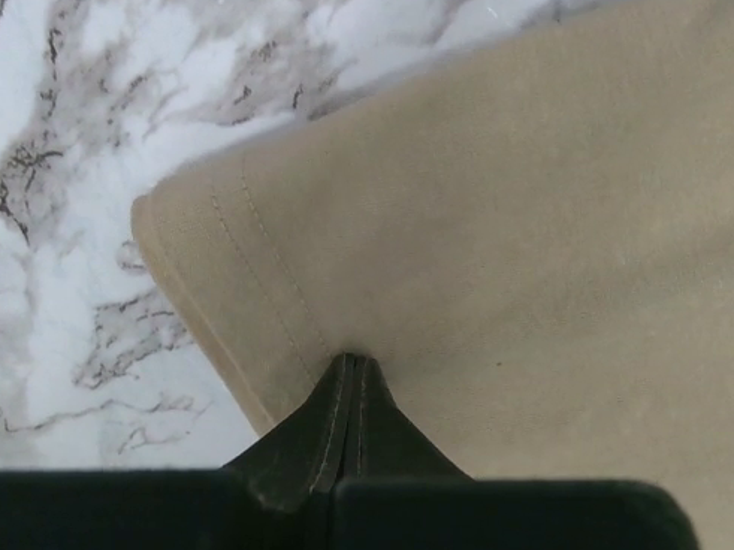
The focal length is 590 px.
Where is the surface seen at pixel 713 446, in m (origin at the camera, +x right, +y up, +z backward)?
(0.088, -0.044, -0.144)

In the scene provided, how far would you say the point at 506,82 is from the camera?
0.119 m

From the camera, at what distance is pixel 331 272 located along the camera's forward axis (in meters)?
0.139

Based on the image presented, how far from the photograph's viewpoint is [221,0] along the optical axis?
12.5 cm

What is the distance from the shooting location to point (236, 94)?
13.1 cm

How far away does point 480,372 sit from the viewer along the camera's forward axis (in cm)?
14.4

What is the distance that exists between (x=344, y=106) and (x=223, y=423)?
0.094 m

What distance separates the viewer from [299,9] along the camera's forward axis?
0.405 feet

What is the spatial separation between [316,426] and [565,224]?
0.233 ft

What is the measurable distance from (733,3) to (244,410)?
0.144 metres

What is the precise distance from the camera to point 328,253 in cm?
13.7

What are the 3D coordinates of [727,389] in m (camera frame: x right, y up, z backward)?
(0.088, -0.028, -0.138)

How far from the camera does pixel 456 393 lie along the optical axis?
14.6cm

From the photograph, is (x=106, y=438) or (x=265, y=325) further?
(x=106, y=438)

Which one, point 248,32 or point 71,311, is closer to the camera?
point 248,32

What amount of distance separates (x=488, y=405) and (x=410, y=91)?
0.256ft

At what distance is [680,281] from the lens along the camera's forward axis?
0.426 feet

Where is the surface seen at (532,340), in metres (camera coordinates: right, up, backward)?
(0.040, -0.016, -0.139)

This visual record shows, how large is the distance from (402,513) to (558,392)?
122mm

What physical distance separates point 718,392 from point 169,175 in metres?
0.142

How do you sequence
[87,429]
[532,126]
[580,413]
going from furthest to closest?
1. [87,429]
2. [580,413]
3. [532,126]

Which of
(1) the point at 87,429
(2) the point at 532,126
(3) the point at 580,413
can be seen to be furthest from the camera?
(1) the point at 87,429

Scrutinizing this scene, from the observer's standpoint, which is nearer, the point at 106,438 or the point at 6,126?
the point at 6,126
